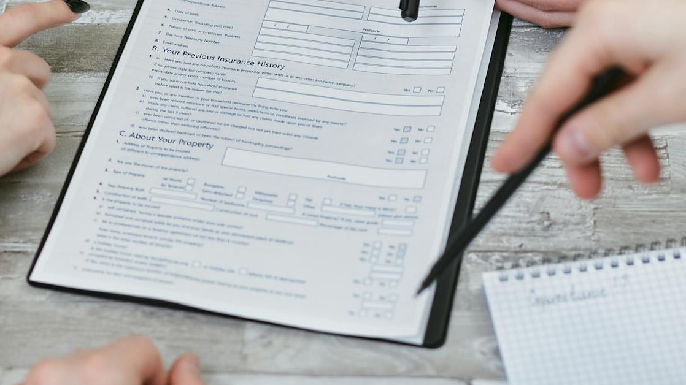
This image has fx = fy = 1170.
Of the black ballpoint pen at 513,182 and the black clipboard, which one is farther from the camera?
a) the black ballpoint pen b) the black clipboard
b) the black clipboard
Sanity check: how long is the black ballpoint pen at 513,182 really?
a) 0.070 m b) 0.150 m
b) 0.150 m
